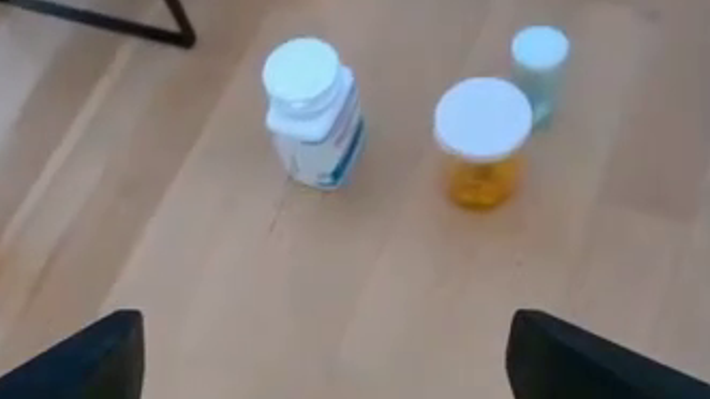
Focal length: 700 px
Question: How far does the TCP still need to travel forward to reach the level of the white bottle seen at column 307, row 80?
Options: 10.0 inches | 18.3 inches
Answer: 10.0 inches

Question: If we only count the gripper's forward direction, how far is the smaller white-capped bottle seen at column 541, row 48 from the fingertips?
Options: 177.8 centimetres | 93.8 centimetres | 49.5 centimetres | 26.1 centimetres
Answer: 26.1 centimetres

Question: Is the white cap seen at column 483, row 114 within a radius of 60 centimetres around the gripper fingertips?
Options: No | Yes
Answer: Yes

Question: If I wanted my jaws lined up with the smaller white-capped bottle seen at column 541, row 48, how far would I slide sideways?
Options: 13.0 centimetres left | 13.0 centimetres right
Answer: 13.0 centimetres right

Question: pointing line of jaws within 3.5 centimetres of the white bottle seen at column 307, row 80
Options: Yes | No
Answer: Yes

